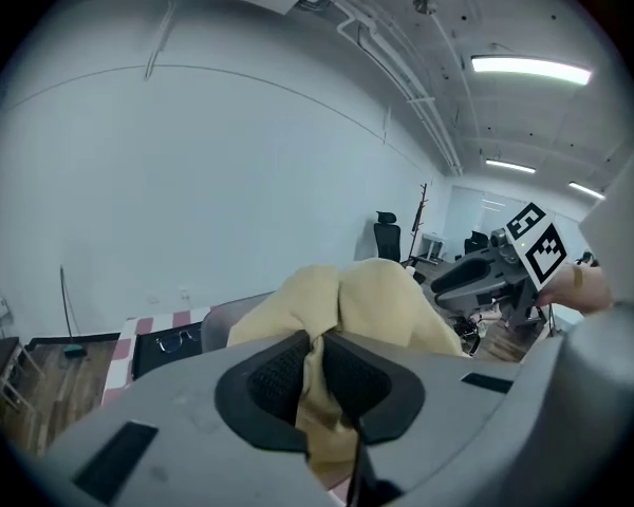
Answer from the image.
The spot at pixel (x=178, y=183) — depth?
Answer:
Around 826 millimetres.
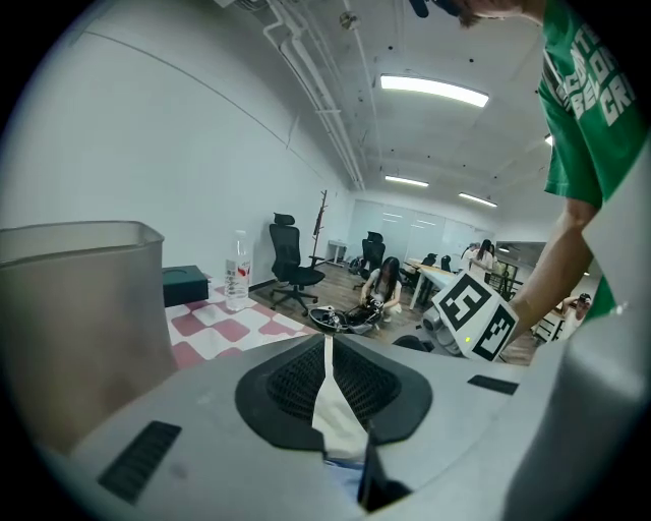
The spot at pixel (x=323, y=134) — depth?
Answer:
Around 2640 millimetres.
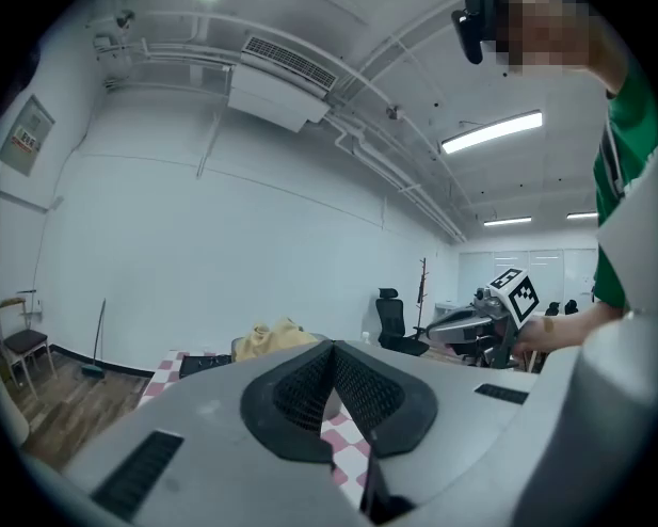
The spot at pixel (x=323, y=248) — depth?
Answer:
Around 1965 millimetres.
